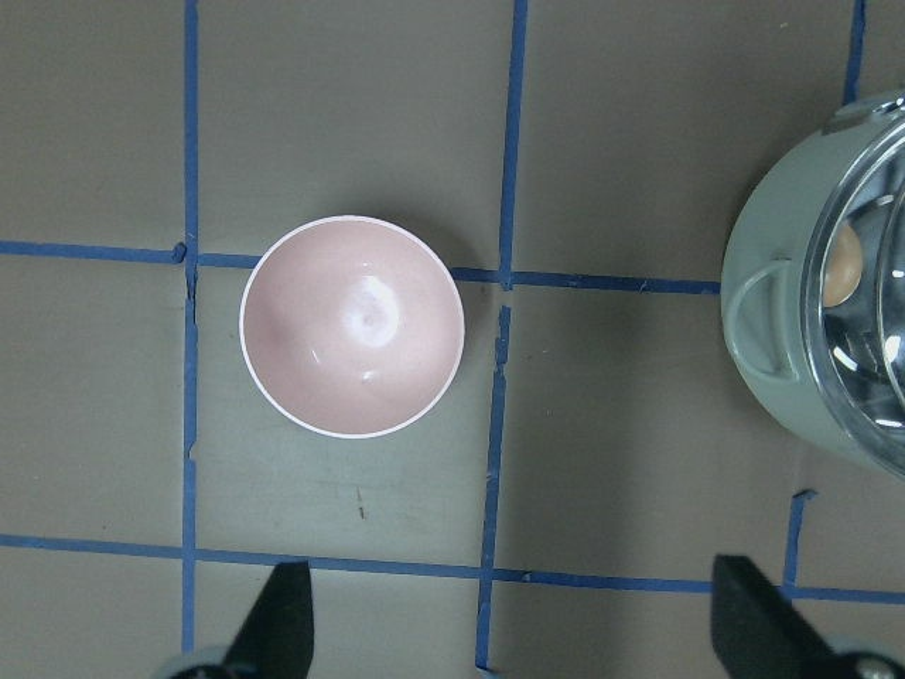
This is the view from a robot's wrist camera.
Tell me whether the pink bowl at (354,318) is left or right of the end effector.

left

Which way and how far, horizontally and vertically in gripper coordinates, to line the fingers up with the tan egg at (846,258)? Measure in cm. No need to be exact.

24 right; 8 up

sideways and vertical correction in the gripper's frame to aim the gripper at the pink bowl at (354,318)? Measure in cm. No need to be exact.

9 left; 4 up

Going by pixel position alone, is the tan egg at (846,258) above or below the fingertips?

above

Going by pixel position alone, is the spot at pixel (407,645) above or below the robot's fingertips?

below

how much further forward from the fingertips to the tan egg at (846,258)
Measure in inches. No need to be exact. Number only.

11

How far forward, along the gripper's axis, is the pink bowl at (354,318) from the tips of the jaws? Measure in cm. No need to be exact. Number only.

34

